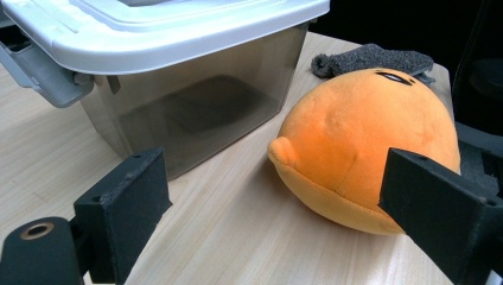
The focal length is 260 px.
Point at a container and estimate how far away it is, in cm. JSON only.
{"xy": [195, 52], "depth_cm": 15.3}
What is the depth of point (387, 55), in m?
0.414
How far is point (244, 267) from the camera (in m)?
0.184
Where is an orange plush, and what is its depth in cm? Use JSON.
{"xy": [373, 111], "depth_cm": 16.7}
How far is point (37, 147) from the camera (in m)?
0.254
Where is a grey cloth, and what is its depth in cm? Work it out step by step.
Position in the image: (369, 56)
Edge pixels: (314, 59), (432, 65)
Apparent span = √((432 − 314)² + (65 − 59)²) = 118 px
Actual span ≈ 18.8 cm
Distance from the camera = focal length × actual span / apparent span = 260 × 18.8 / 118 = 41.4 cm
